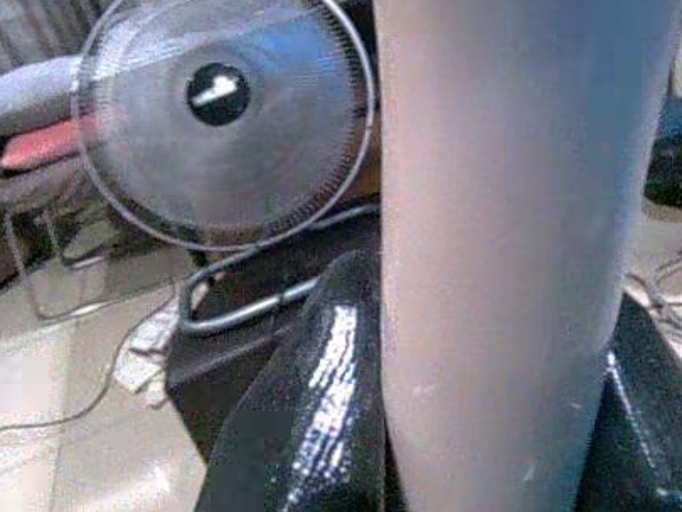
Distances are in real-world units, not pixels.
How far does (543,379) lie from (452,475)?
0.042ft

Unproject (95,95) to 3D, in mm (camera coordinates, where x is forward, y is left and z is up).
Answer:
(964, 338, 222)

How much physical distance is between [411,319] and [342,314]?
0.52 inches

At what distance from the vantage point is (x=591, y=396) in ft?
0.19

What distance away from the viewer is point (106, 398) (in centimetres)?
145.0

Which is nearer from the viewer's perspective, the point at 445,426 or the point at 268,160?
the point at 445,426

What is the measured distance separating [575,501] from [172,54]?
98.4cm

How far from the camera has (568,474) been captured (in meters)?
0.06

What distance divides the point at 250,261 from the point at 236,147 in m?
0.25

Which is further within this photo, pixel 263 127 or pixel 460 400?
pixel 263 127

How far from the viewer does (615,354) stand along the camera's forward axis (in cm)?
6.6

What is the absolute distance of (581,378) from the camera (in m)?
0.06

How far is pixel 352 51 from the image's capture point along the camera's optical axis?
988 mm

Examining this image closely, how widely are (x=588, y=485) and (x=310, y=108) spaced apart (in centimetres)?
95.5

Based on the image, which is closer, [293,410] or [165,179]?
[293,410]

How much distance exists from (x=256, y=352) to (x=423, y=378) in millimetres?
928

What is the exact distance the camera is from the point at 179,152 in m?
0.97

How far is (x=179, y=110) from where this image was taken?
0.96 m

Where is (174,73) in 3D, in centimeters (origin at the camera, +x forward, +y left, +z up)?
(96.4, 23.1, 25.5)

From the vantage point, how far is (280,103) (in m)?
0.98

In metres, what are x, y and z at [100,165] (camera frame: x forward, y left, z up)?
(0.972, 0.332, 0.125)
